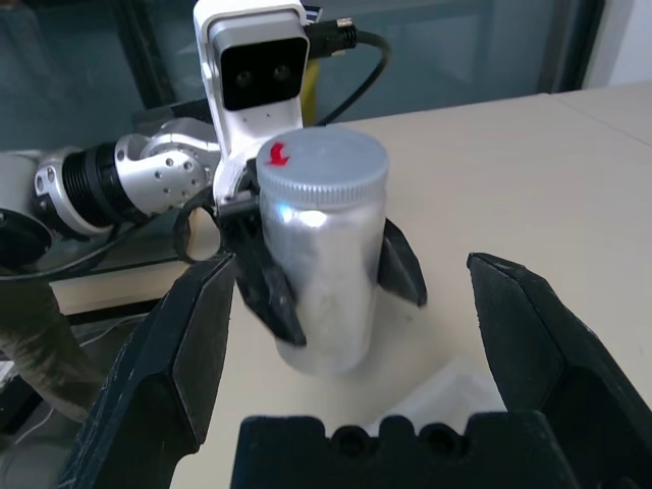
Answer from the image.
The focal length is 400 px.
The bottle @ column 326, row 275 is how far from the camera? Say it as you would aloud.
seventeen centimetres
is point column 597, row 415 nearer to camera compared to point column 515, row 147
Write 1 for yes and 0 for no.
1
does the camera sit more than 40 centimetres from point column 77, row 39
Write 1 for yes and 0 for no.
1
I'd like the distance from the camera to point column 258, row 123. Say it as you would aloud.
twenty-three centimetres
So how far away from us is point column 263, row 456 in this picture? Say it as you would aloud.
six centimetres
